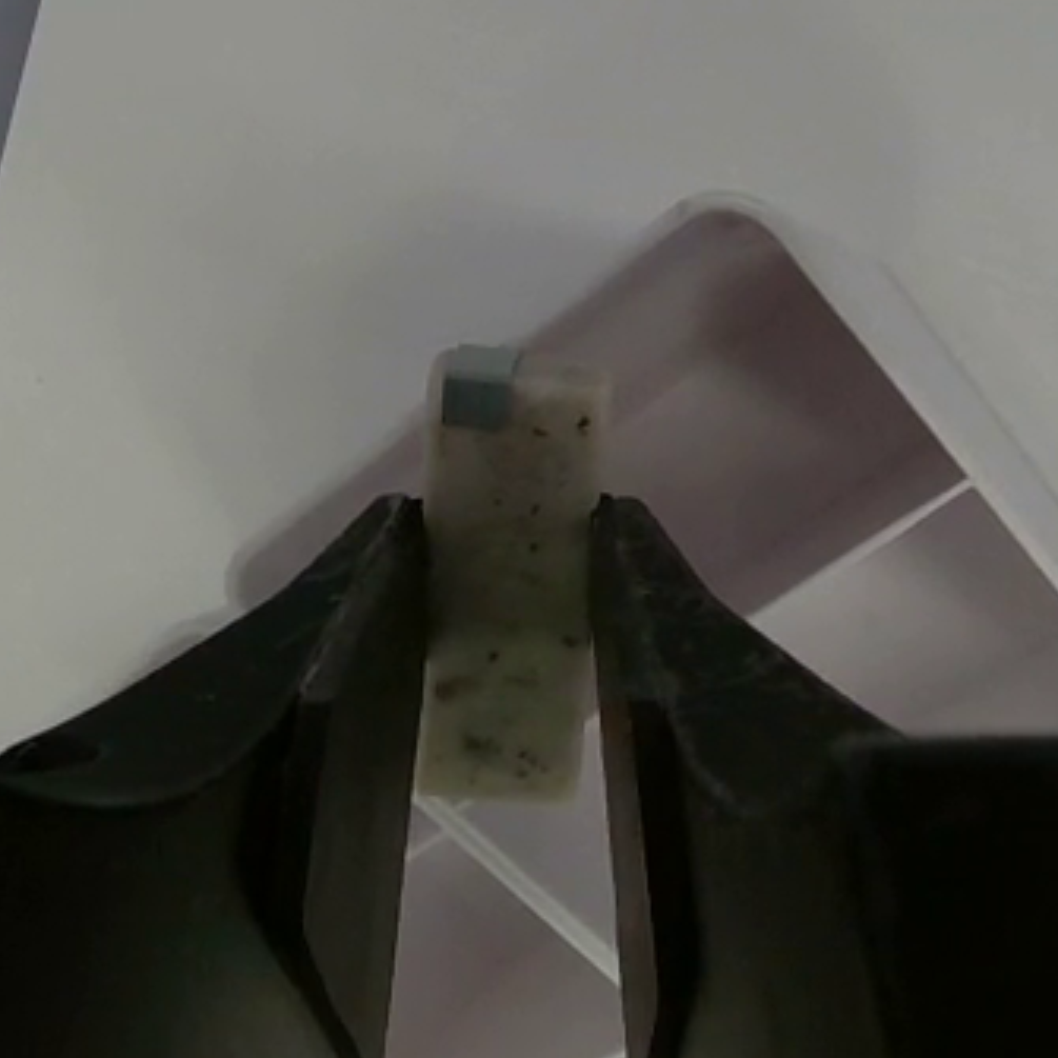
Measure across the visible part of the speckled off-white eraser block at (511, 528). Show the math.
True size ≈ 5.2 cm
Edges: (498, 796), (521, 352)
Size in the image = sqrt((521 - 498)^2 + (796 - 352)^2) = 445 px
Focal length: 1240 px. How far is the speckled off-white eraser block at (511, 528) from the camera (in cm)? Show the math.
Distance from the camera = focal length * true size / size in the image = 1240 * 5.2 / 445 = 14.5 cm
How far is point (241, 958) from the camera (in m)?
0.067
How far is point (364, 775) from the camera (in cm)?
10.3
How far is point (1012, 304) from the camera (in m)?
0.261
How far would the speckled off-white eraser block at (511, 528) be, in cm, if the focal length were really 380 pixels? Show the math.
Distance from the camera = focal length * true size / size in the image = 380 * 5.2 / 445 = 4.4 cm
